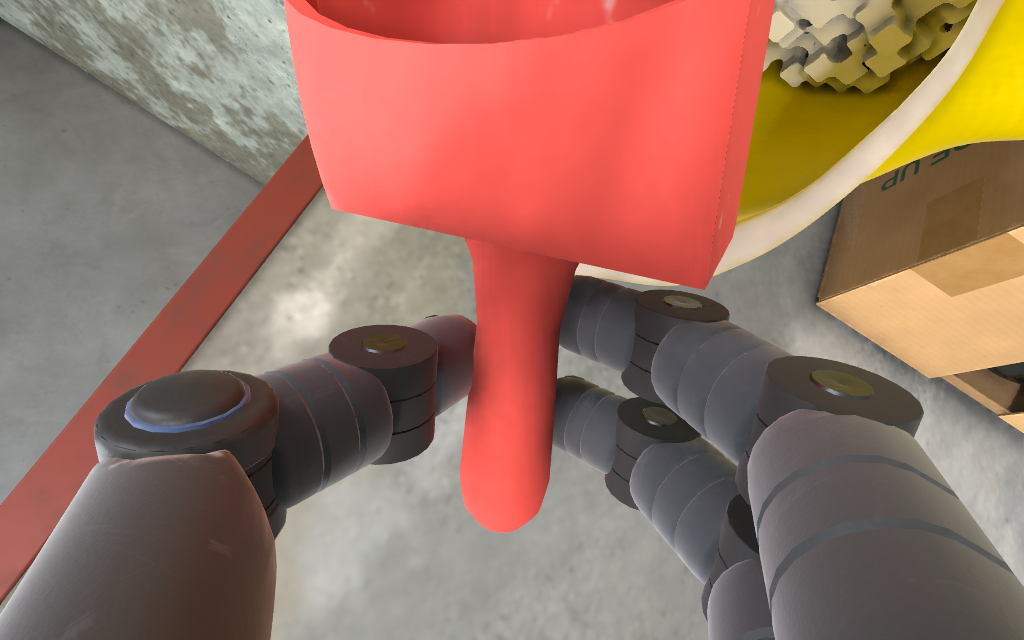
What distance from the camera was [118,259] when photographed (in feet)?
7.83

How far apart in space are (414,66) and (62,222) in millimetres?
2972

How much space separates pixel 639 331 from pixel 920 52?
0.26 metres

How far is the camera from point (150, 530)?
0.213 feet

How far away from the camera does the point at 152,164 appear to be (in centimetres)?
252.5

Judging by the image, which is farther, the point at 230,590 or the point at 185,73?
the point at 185,73

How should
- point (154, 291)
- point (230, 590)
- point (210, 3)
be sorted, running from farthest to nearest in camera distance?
1. point (154, 291)
2. point (210, 3)
3. point (230, 590)

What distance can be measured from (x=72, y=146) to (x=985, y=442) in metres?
3.19

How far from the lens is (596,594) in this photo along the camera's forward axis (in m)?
0.41

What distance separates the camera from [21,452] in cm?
211.5

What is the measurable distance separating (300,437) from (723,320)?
0.09 m

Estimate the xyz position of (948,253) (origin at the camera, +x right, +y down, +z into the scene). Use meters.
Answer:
(0.357, -0.054, 0.448)

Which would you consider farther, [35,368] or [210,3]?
[35,368]

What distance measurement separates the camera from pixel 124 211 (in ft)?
8.00

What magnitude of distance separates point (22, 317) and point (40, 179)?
0.61 m

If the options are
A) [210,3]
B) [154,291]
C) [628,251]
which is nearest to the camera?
[628,251]

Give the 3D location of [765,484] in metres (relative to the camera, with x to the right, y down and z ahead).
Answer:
(0.036, 0.023, 0.078)

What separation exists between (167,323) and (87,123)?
2.85 meters

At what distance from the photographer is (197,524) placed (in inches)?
2.69

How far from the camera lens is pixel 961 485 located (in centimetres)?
60.1

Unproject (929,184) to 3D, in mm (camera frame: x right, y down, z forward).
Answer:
(389, -126, 511)

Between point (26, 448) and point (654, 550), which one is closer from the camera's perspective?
point (654, 550)

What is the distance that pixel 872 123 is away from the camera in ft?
0.94
